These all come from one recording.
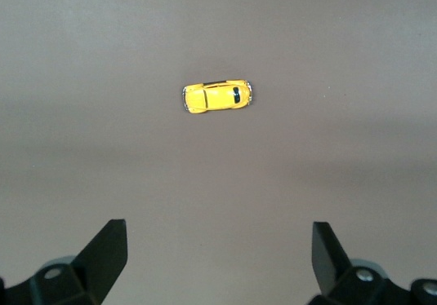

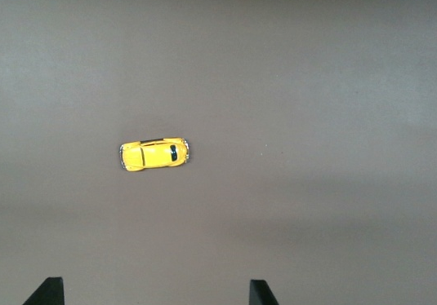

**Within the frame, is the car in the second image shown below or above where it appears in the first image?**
below

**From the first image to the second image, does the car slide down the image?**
yes

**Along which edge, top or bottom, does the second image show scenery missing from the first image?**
top

